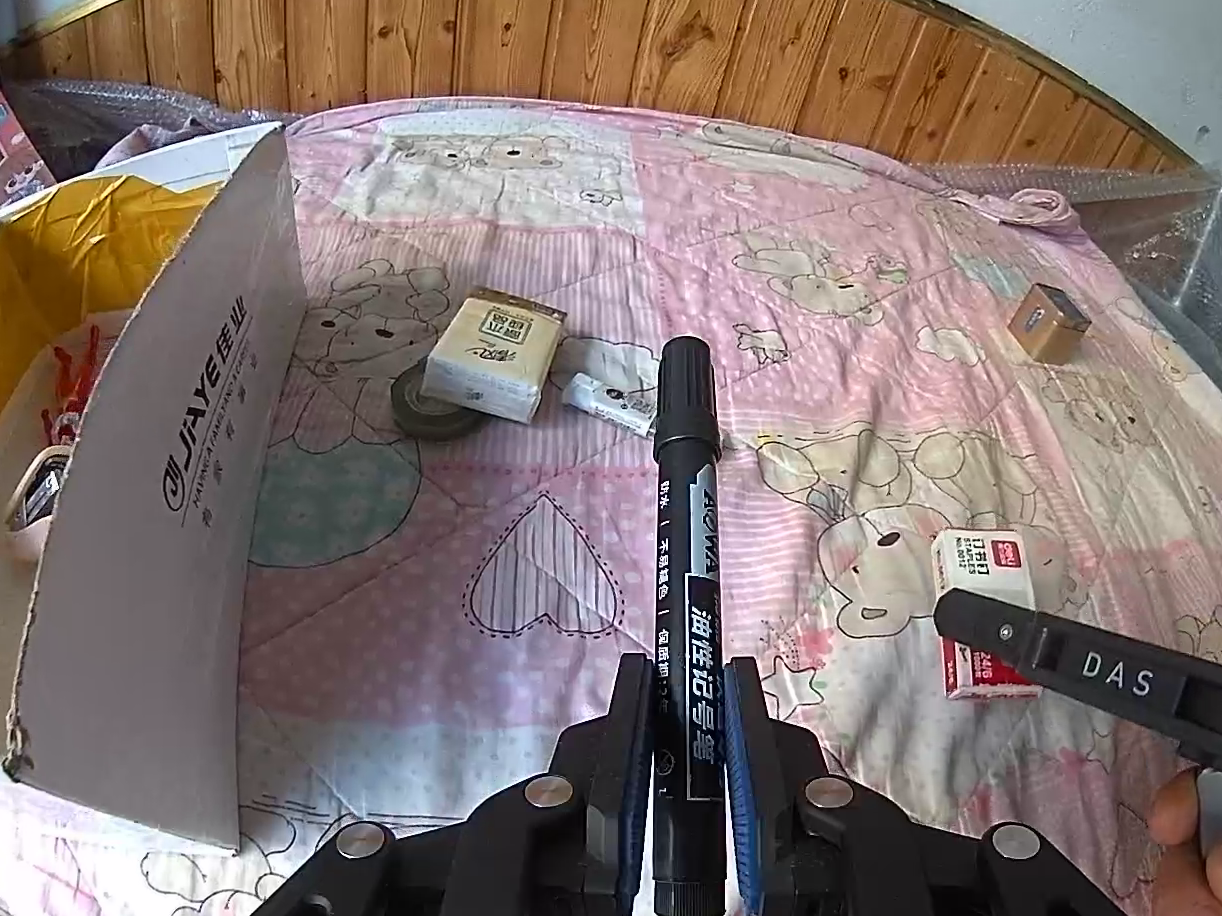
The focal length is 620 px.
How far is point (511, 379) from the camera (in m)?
0.262
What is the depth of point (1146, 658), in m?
0.110
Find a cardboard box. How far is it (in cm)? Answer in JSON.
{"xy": [177, 477], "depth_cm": 15.0}
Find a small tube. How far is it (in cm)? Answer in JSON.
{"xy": [607, 402], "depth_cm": 29.5}
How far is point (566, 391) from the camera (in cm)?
29.5
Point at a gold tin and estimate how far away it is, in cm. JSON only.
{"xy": [1047, 322], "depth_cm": 42.6}
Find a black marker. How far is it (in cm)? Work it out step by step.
Pixel: (684, 537)
Opposite edges: (655, 628), (720, 628)
Span in the image = 720 - 655 = 65 px
Real span ≈ 1.3 cm
Depth = focal length · real span / span in the image = 620 · 1.3 / 65 = 12.4 cm
